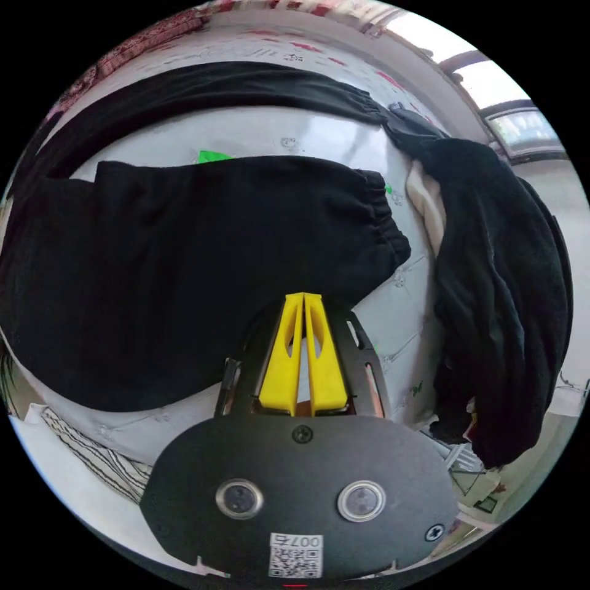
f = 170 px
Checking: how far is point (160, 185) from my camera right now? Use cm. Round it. 12 centimetres
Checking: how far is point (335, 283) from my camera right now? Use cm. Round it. 18 centimetres
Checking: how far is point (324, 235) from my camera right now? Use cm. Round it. 17 centimetres
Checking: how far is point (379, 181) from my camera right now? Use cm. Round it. 20 centimetres
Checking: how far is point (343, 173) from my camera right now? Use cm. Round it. 17 centimetres
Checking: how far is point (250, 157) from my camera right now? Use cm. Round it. 15 centimetres
